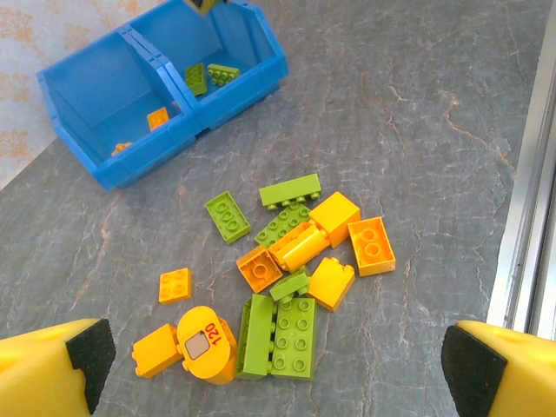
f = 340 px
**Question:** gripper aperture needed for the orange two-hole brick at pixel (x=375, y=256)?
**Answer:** 31 mm

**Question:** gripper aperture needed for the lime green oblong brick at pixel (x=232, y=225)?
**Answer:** 31 mm

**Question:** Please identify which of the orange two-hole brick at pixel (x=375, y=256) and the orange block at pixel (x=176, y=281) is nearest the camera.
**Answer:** the orange two-hole brick

